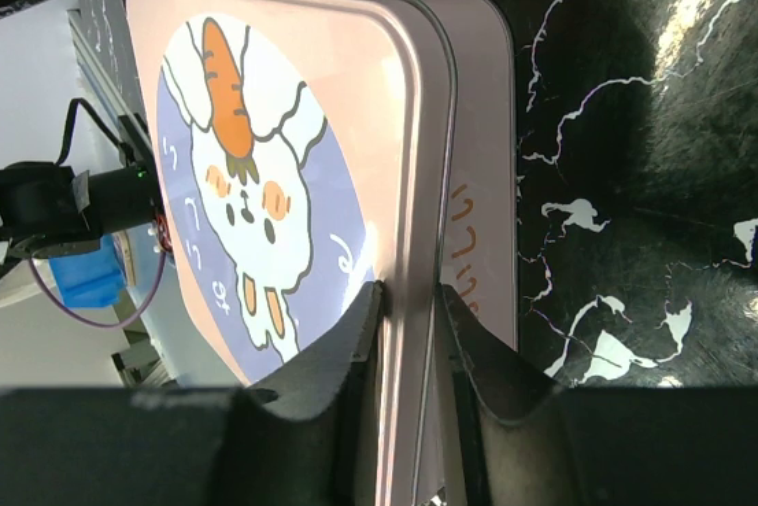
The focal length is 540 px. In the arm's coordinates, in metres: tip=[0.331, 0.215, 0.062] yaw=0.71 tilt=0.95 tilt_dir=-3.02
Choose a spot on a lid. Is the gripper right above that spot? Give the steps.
Lid: at (302, 99)
Where the gripper would land: (472, 266)
Error right in the image ~ -0.039 m
Error up in the image ~ 0.050 m
Image right, in the arm's axes = (cos(yaw), sin(yaw)) = (cos(0.71), sin(0.71)) = (0.758, 0.652)
Image up, in the arm's axes = (-sin(yaw), cos(yaw)) = (-0.652, 0.758)
Move = error right * image right + error up * image up = -0.039 * (0.758, 0.652) + 0.050 * (-0.652, 0.758) = (-0.062, 0.012) m
Target = tip + move = (0.331, 0.215) + (-0.062, 0.012) = (0.269, 0.227) m
Length of the move = sqrt((-0.062)**2 + 0.012**2) = 0.063 m
Lined up (within 0.02 m)? 0.063 >= 0.02, so no
